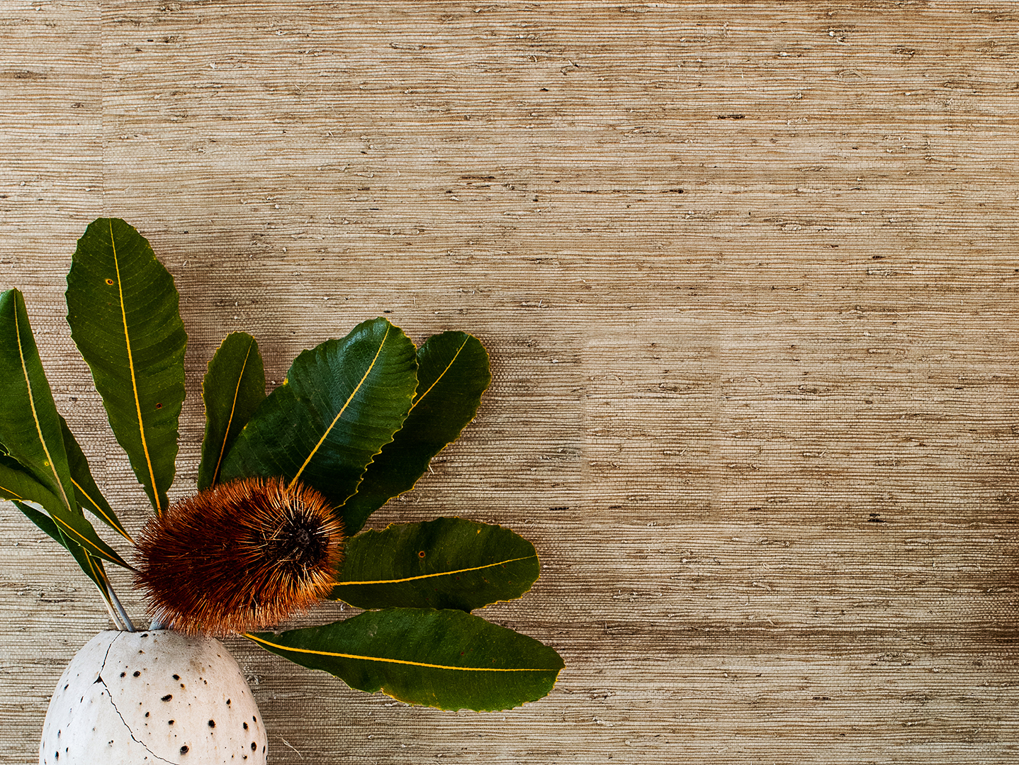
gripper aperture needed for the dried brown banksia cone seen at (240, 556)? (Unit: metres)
0.11 m.
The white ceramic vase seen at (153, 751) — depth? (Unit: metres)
1.37 m.
